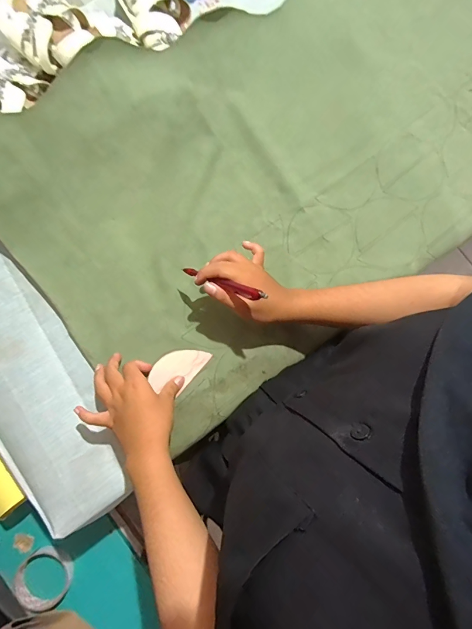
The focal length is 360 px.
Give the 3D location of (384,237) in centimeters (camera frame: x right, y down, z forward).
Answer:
(22.6, -11.7, 55.4)

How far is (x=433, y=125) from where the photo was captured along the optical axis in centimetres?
59.1

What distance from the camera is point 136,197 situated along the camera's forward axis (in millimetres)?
547

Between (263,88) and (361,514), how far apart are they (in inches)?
24.41

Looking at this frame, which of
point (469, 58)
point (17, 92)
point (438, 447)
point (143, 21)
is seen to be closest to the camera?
point (438, 447)

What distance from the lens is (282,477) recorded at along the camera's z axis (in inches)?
9.14

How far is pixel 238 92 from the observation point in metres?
0.58

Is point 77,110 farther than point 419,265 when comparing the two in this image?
No

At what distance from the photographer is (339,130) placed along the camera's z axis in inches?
23.06

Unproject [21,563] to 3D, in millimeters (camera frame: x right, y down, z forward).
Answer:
(-346, 402, 587)

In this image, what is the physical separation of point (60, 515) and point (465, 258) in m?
1.50

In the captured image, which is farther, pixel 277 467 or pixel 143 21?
pixel 143 21

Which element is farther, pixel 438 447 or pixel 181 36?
pixel 181 36

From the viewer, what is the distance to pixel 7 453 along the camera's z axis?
490mm

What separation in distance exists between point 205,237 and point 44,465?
38.0cm

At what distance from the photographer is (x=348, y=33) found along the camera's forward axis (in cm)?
61.8

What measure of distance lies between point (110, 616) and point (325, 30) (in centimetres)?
102.5

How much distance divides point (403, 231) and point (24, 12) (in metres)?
0.63

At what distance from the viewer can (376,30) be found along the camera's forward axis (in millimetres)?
613

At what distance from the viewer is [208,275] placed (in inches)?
17.41

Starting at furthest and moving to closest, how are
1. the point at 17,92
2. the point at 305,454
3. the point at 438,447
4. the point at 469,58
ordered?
the point at 469,58 → the point at 17,92 → the point at 305,454 → the point at 438,447

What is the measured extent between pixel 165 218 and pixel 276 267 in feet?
0.60

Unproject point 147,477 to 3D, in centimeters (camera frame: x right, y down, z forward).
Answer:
(-9.1, 16.9, 37.8)
